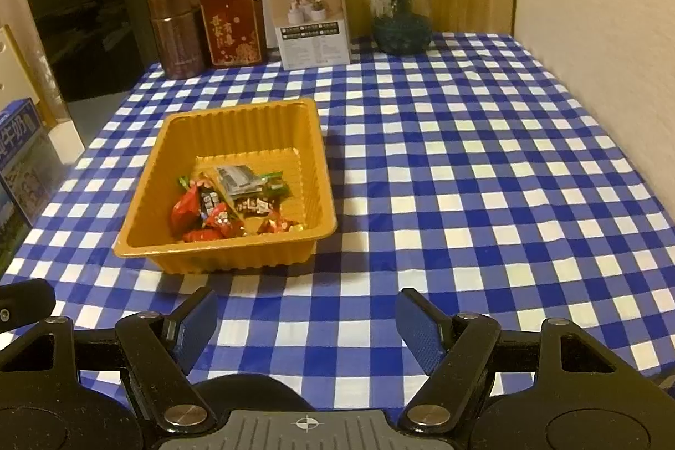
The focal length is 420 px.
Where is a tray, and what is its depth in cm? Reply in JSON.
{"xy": [262, 136], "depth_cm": 57.7}
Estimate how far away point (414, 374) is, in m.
0.307
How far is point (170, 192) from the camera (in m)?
0.495
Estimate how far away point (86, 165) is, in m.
0.614
